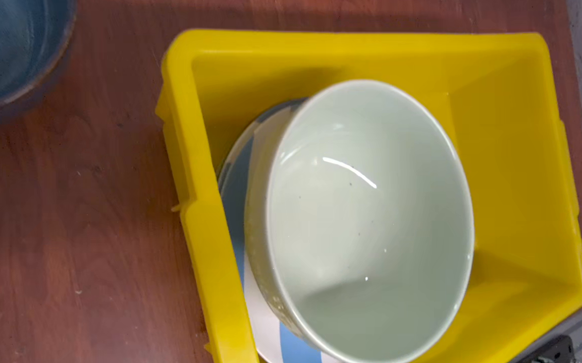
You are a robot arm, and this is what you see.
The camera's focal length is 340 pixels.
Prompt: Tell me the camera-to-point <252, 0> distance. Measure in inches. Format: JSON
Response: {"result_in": 12.6}

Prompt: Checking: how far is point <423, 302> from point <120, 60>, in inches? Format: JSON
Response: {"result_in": 10.4}

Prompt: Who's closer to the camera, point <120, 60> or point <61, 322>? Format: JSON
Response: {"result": "point <61, 322>"}

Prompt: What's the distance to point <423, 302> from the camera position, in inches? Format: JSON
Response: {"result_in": 8.8}

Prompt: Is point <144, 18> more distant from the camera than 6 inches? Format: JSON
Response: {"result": true}

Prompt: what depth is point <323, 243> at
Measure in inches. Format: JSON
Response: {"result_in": 9.8}

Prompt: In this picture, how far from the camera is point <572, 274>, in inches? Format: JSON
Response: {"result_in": 13.9}

